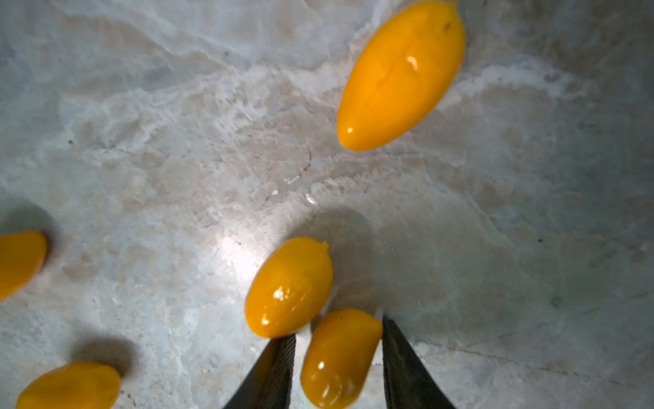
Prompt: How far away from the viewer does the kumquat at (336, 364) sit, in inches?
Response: roughly 3.1 in

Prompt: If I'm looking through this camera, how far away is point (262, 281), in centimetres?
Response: roughly 7.5 cm

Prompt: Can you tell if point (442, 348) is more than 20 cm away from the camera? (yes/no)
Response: no

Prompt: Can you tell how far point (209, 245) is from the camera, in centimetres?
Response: roughly 9.3 cm

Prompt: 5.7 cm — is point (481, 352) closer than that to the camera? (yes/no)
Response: no

